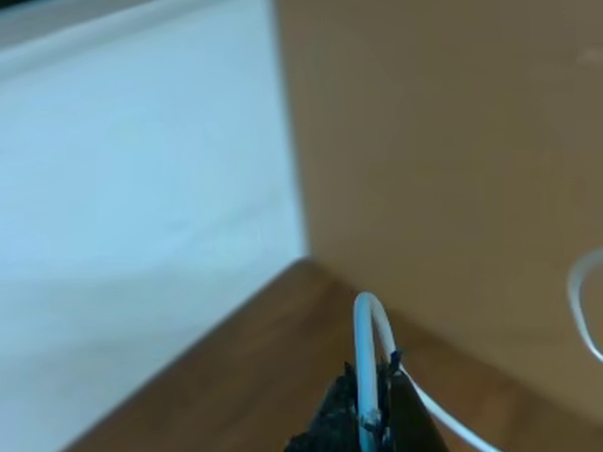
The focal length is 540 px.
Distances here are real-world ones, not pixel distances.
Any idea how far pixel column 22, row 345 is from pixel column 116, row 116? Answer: It comes to 8.5 in.
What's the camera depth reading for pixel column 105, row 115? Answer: Pixel column 105, row 115 sits about 18.5 in away.
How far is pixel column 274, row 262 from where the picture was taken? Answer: Roughly 27.5 in.
